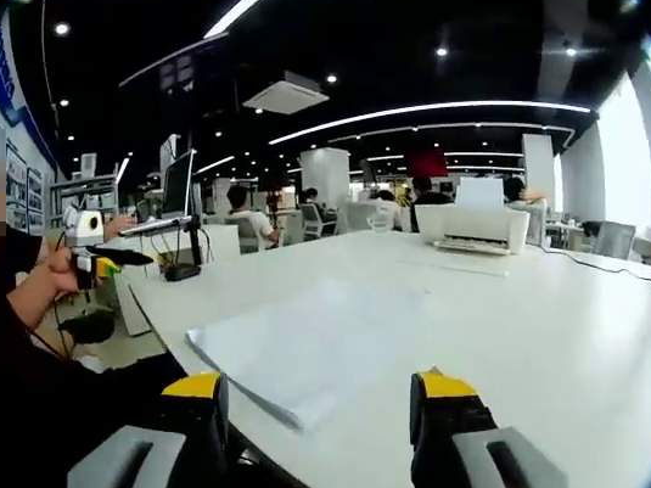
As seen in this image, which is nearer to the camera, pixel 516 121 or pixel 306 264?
pixel 306 264

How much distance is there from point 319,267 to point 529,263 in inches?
23.85

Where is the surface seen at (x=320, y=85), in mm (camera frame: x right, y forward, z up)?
(-56, 3354, 2402)

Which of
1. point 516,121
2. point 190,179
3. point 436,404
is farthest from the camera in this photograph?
point 516,121

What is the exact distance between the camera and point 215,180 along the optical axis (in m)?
5.326

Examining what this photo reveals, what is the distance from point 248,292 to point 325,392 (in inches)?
11.81

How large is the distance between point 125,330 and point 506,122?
647.4 cm

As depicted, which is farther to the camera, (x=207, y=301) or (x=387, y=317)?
(x=207, y=301)

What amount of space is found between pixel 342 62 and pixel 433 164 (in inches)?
70.41

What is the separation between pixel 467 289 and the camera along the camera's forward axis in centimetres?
42.1

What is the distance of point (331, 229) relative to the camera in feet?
13.499

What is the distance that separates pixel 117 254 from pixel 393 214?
279.9 cm

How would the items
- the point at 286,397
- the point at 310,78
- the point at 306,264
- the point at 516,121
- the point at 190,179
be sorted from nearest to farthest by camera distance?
the point at 286,397
the point at 306,264
the point at 190,179
the point at 310,78
the point at 516,121

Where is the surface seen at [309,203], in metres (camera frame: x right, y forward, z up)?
(-0.244, 3.963, 0.627)

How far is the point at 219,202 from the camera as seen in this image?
17.760 ft

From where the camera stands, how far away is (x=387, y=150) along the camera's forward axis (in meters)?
5.747

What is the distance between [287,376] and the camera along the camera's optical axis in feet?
0.707

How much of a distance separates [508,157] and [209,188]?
23.377 ft

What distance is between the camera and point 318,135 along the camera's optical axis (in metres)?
5.441

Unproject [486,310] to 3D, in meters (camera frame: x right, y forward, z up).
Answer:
(0.243, 0.322, -0.096)

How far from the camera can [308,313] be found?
36.3 centimetres

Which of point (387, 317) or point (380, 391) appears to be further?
point (387, 317)

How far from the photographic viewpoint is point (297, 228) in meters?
4.511
